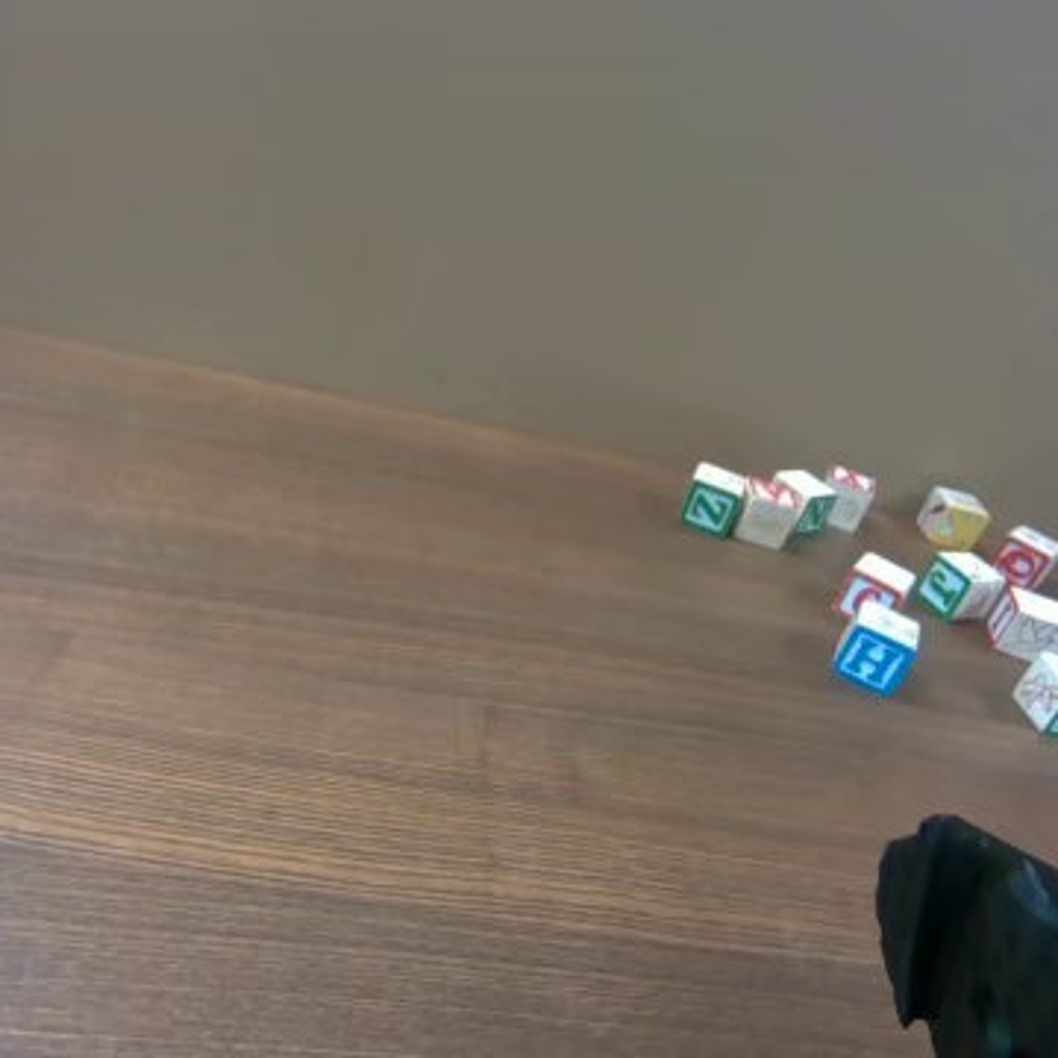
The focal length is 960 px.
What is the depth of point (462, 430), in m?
0.613
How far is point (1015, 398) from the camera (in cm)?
63.7
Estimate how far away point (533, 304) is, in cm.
59.3
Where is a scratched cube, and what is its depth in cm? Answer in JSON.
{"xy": [874, 656], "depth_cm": 46.0}
